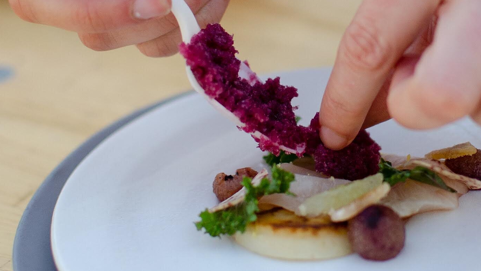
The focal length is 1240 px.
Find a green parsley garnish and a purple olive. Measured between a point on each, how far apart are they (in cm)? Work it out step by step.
Green parsley garnish: at (246, 206), depth ≈ 43.7 cm
Purple olive: at (377, 233), depth ≈ 41.6 cm
Gap in the image plane ≈ 4.5 cm
Depth gap = 43.7 − 41.6 = 2.1 cm
Distance = √(gap in the image plane² + depth gap²) = √(4.5² + 2.1²) = 5.0 cm
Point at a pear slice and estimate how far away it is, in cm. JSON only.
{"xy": [346, 199], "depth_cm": 44.2}
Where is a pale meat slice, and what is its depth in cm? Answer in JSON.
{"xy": [301, 191], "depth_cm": 46.2}
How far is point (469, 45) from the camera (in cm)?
39.1
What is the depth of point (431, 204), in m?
0.443
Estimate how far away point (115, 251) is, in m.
0.433
